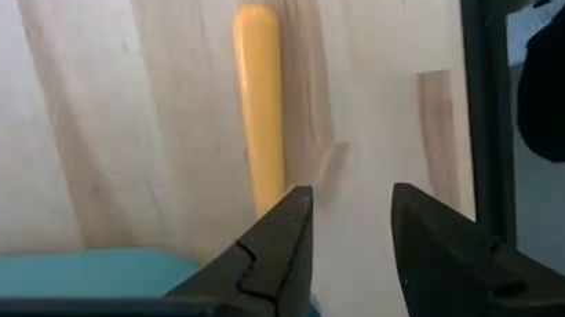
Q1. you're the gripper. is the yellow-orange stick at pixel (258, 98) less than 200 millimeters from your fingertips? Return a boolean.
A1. True

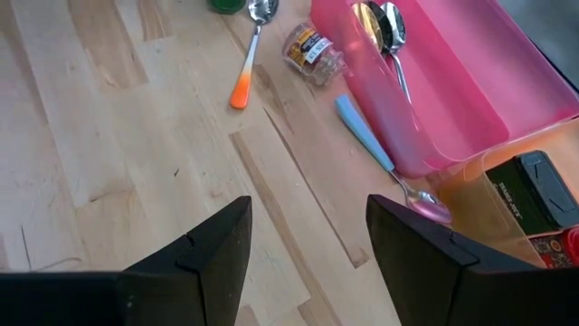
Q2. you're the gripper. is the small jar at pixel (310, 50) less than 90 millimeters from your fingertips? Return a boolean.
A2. False

